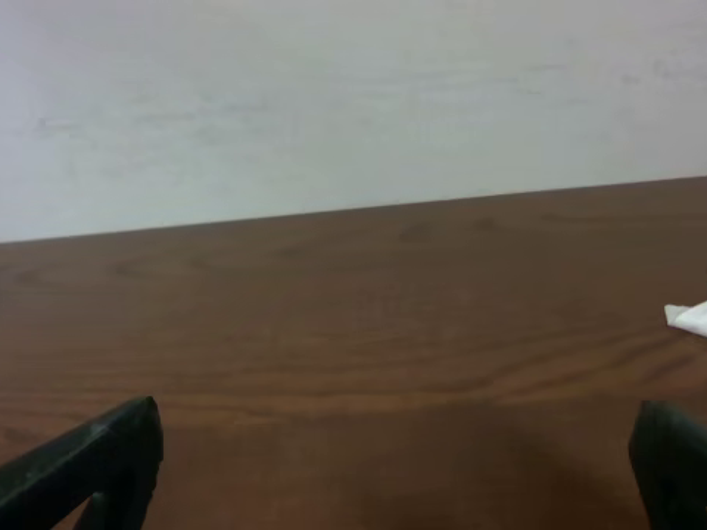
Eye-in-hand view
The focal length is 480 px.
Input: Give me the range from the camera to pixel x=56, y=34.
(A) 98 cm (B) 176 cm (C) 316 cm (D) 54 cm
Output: (D) 54 cm
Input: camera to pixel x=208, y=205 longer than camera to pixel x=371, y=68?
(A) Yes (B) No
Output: (A) Yes
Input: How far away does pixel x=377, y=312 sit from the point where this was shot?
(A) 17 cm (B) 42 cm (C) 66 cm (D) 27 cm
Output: (B) 42 cm
